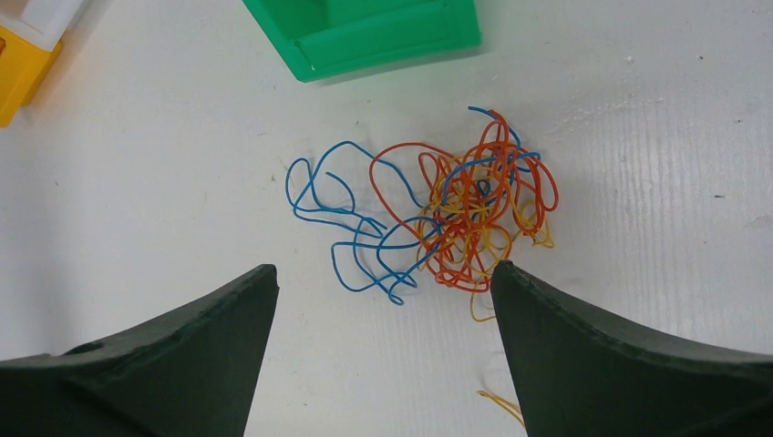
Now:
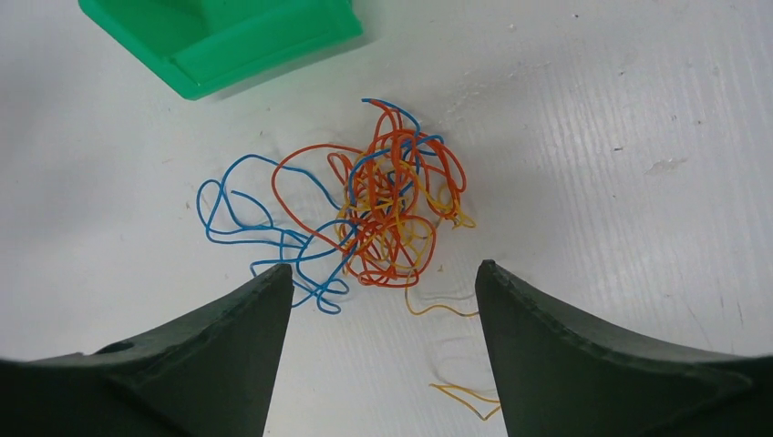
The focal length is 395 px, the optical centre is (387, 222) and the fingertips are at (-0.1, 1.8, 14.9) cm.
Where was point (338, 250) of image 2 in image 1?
[420, 245]
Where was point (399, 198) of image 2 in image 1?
[486, 206]
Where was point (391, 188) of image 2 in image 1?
[479, 195]
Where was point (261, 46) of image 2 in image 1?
[381, 42]
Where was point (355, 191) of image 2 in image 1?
[446, 192]
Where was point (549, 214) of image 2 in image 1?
[631, 248]
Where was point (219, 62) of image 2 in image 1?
[338, 51]
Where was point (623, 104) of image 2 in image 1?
[734, 152]
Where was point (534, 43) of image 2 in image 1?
[650, 78]
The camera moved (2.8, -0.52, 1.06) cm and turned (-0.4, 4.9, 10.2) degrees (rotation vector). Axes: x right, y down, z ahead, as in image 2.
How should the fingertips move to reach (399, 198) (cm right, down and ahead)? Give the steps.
In image 1: (486, 206)
Lens distortion: small
Corrected for the turn = (486, 206) rotated by (0.4, -4.9, -10.2) degrees = (446, 190)
Parallax in x = 446 - 399 = 47 px
Pixels from centre = 446 - 387 = 59 px
Depth = (focal length * move right - pixels from centre * move ahead) / parallax = (395 * 2.8 - 59 * 1.06) / 47 = (1106 - 62.54) / 47 = 1043.46 / 47 = 22.2 cm
Right of the camera = (x - centre x) * depth / focal length = (399 - 387) * 22.2 / 395 = 0.7 cm
Down from the camera = (y - centre y) * depth / focal length = (198 - 222) * 22.2 / 395 = -1.3 cm
From the fingertips = (right, down, depth) - fingertips = (0.7, -1.3, 22.2) - (-0.1, 1.8, 14.9) = (0.8, -3.1, 7.3) cm
Between the fingers? no
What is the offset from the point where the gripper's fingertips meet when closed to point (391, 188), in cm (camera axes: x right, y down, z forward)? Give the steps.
In image 1: (479, 195)
Lens distortion: small
Corrected for the turn = (479, 195) rotated by (0.4, -4.9, -10.2) degrees = (438, 180)
Parallax in x = 438 - 391 = 47 px
Pixels from centre = 438 - 387 = 51 px
Depth = (focal length * move right - pixels from centre * move ahead) / parallax = (395 * 2.8 - 51 * 1.06) / 47 = (1106 - 54.06) / 47 = 1051.94 / 47 = 22.4 cm
Right of the camera = (x - centre x) * depth / focal length = (391 - 387) * 22.4 / 395 = 0.2 cm
Down from the camera = (y - centre y) * depth / focal length = (188 - 222) * 22.4 / 395 = -1.9 cm
From the fingertips = (right, down, depth) - fingertips = (0.2, -1.9, 22.4) - (-0.1, 1.8, 14.9) = (0.3, -3.7, 7.5) cm
Between the fingers? no
